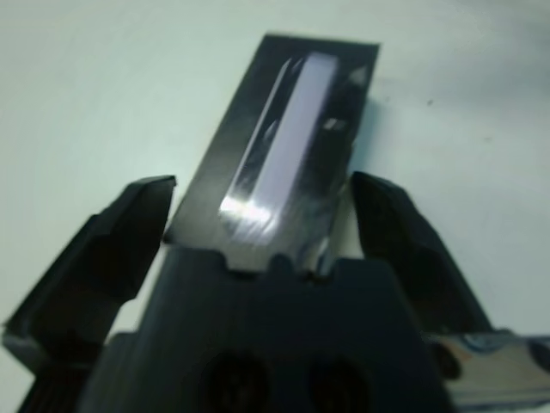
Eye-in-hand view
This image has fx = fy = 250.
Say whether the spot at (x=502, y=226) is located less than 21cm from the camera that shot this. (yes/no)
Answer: Yes
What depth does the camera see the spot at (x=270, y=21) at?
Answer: That's 15.5cm.
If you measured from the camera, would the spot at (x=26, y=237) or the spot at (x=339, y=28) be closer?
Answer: It looks like the spot at (x=26, y=237) is nearer.
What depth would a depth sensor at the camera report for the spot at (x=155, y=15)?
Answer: About 16.7cm from the camera.
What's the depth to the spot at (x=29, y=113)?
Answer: Maybe 14.9cm.
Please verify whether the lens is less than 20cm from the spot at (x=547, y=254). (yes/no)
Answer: Yes
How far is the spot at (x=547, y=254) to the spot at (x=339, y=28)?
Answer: I'd say 14.8cm.
